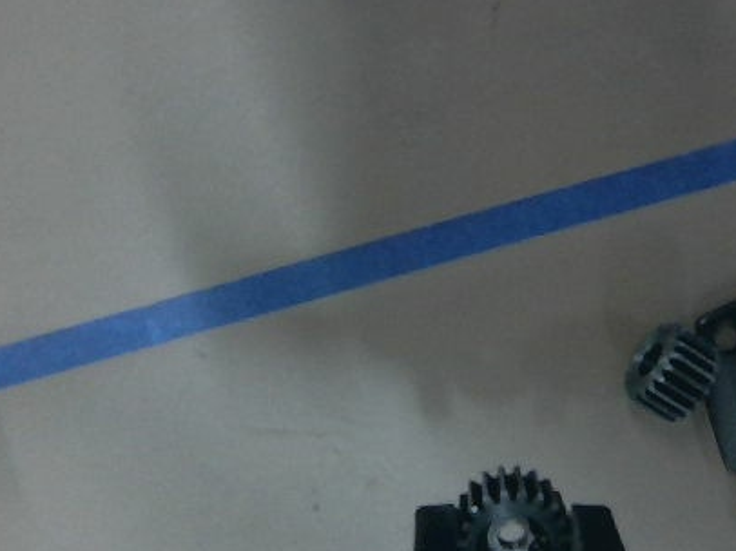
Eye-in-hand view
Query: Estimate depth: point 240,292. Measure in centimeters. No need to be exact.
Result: Maybe 20cm.
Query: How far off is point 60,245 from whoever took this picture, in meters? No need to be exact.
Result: Close to 0.20m.
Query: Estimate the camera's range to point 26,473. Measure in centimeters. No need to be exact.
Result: The camera is 21cm from point 26,473.
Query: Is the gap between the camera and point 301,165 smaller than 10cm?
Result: no
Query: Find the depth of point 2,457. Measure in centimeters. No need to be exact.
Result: 21cm from the camera.
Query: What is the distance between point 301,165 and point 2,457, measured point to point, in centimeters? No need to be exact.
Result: About 10cm apart.
